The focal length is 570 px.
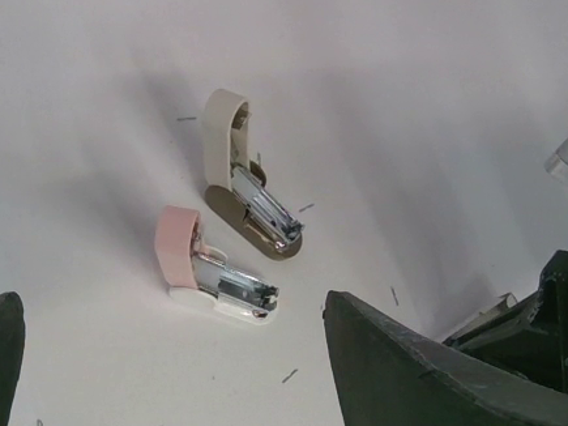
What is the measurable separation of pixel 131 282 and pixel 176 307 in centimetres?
2.8

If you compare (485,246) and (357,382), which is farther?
(485,246)

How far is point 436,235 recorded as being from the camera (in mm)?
412

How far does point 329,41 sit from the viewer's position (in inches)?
16.29

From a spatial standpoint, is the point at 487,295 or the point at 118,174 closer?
the point at 118,174

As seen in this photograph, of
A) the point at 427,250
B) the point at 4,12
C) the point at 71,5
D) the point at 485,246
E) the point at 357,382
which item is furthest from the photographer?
the point at 485,246

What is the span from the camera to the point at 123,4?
0.332m

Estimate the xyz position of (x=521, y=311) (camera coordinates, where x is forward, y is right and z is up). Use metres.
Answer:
(0.341, 0.131, -0.056)

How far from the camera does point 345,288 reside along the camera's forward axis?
35.8cm

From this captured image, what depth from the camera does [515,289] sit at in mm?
438

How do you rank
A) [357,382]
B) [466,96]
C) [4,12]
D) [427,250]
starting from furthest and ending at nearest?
[466,96] → [427,250] → [4,12] → [357,382]

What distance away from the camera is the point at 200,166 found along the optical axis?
32.7cm

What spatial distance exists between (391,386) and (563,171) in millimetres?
194

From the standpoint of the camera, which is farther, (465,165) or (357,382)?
(465,165)

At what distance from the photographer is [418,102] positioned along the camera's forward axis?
44.3cm

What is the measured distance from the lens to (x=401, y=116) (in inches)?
16.89

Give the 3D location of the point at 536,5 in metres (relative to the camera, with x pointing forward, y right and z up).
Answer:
(0.565, 0.223, 0.186)

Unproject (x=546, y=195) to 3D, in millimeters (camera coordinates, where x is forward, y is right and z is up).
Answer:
(490, 204, 13)

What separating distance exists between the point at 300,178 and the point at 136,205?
11.2cm

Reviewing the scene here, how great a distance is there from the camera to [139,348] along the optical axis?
27.6 cm

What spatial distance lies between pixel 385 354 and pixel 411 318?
0.279 m

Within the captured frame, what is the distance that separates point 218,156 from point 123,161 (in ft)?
0.186

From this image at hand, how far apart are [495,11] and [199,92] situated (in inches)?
12.31
